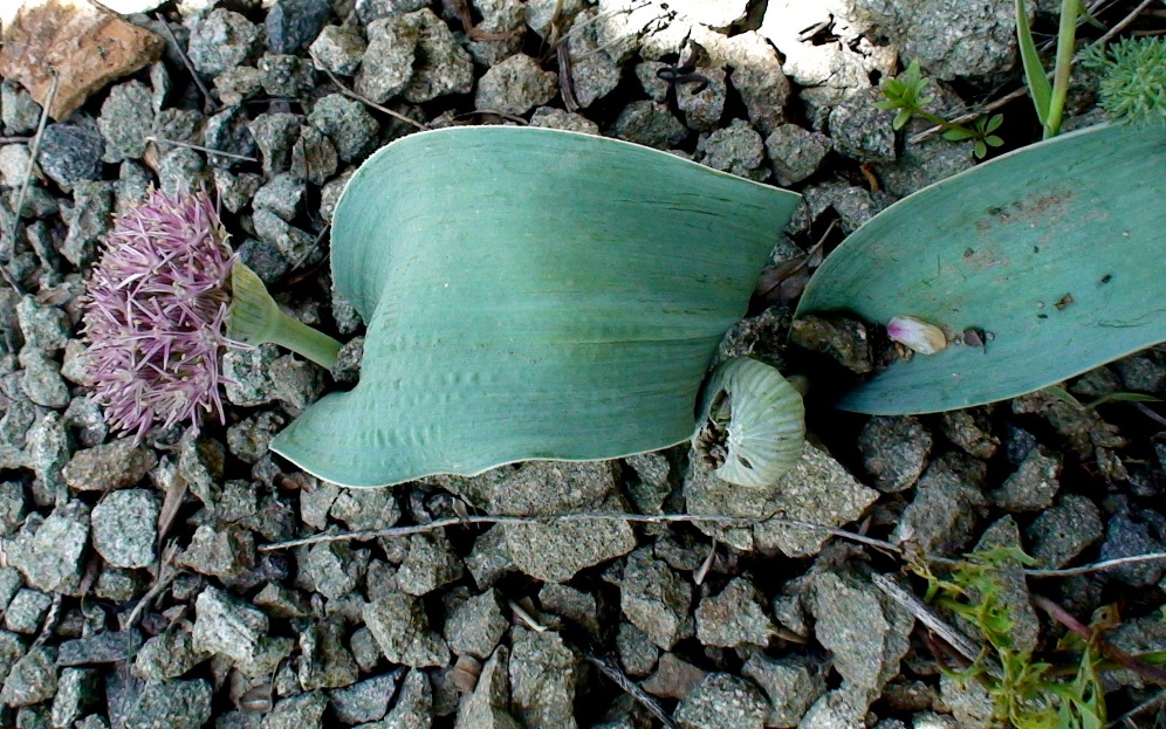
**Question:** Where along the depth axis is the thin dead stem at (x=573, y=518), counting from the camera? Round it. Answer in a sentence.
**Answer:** That's 33 cm.

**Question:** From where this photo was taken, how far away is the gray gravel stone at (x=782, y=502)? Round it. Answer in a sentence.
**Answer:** It's 32 cm away.

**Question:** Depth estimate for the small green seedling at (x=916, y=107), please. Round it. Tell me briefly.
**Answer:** Somewhere near 32 cm.

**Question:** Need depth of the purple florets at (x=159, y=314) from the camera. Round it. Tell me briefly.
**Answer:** 31 cm.

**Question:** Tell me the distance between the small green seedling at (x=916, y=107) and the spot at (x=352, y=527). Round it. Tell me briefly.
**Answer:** Approximately 19 cm.

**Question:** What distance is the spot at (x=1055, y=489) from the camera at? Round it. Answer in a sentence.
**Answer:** Its depth is about 31 cm.

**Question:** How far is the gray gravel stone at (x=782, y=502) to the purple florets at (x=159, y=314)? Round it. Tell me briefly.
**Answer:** approx 16 cm

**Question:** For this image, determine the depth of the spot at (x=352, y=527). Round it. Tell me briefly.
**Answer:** Depth: 34 cm.

